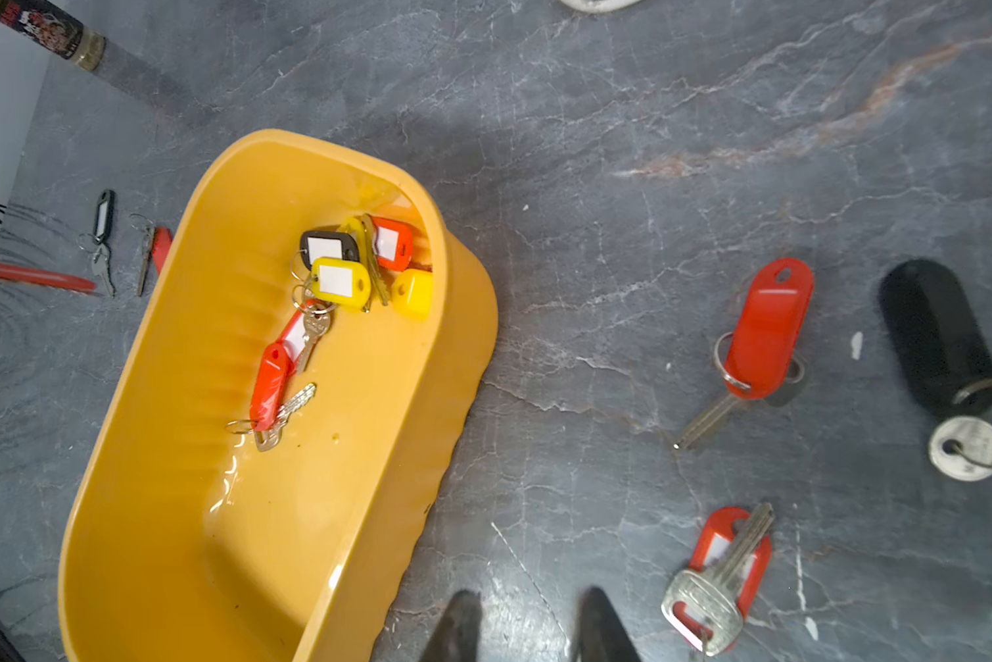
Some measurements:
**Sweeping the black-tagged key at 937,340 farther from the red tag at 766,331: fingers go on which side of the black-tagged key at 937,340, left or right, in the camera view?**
Left

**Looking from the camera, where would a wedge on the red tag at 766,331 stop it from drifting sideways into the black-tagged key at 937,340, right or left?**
Right

